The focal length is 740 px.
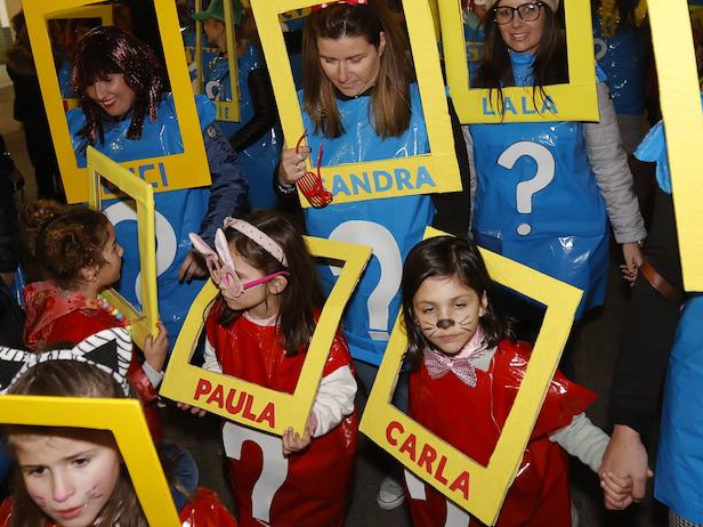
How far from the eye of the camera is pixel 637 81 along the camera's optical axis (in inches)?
205

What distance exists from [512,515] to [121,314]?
4.74ft

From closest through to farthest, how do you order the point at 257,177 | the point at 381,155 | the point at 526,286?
the point at 526,286, the point at 381,155, the point at 257,177

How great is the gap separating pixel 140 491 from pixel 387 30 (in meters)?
1.97

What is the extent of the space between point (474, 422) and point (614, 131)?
4.69 ft

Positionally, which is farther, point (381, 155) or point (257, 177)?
point (257, 177)

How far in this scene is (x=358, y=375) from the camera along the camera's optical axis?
9.76 ft

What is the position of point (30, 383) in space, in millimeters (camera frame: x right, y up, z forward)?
(-708, -261, 1662)

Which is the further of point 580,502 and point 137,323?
point 580,502

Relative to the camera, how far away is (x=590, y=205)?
9.77 ft

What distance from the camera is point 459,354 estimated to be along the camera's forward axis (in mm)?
2103

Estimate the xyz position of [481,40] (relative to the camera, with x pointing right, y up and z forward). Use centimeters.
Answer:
(84, 145, 469)

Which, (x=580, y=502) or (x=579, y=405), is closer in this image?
(x=579, y=405)

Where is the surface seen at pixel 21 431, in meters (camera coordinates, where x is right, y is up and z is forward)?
(-0.68, -0.34, 1.56)

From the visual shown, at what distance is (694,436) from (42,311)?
2038mm

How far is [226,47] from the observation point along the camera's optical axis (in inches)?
198

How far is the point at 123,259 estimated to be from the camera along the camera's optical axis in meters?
3.17

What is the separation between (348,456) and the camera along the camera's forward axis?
256 cm

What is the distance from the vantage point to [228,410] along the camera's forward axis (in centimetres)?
212

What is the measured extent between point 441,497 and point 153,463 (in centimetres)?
118

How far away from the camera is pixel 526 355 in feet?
6.94

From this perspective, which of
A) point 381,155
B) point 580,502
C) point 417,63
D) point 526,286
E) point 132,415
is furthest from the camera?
point 580,502

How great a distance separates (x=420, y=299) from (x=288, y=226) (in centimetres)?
60
